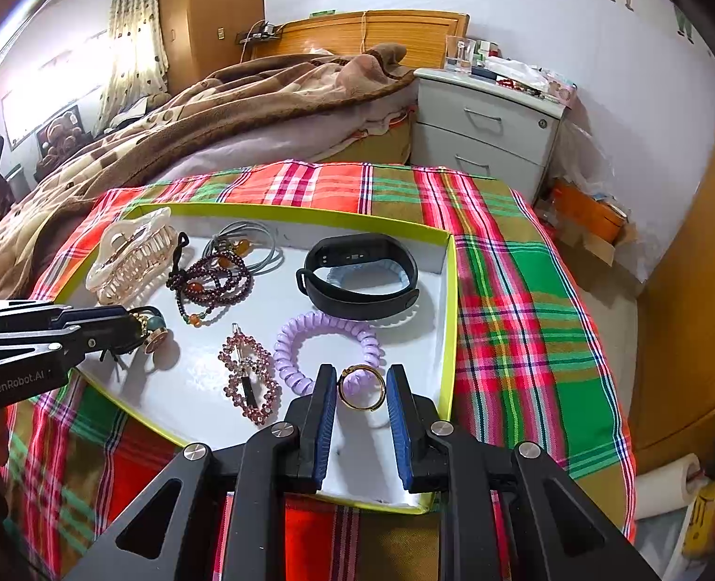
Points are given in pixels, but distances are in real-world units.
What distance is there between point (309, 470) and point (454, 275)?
0.375 feet

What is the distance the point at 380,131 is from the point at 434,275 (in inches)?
26.60

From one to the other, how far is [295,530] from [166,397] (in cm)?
9.6

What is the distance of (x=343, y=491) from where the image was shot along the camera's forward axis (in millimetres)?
102

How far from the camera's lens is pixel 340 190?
9.56 inches

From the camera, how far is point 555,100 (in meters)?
0.536

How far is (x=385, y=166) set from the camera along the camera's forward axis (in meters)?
0.285

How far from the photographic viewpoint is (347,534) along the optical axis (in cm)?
8.9

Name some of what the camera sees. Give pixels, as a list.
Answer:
- thin gold ring [356, 407]

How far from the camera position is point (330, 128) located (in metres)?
0.574

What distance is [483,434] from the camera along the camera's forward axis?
116 mm

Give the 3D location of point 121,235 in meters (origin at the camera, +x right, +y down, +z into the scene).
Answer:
(-0.187, -0.046, 0.170)

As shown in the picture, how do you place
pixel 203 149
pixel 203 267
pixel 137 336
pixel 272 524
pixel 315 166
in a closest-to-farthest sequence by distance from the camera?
pixel 272 524, pixel 137 336, pixel 203 267, pixel 315 166, pixel 203 149

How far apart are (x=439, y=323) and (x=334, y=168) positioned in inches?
7.61

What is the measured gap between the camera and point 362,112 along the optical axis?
2.016 feet

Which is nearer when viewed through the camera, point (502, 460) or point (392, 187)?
point (502, 460)

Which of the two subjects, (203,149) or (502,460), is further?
(203,149)

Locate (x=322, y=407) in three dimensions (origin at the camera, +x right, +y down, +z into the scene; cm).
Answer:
(-1.1, 3.8, 8.7)
